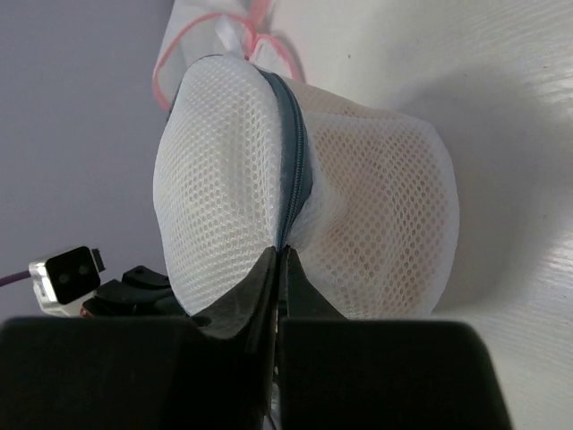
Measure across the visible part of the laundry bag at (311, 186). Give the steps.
Real span ≈ 16.2 cm
Edge pixels: (154, 183), (455, 190)
Apparent span = √((455 - 154)² + (190 - 183)²) = 301 px
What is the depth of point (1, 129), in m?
0.596
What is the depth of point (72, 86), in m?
0.645
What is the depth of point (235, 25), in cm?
39.4
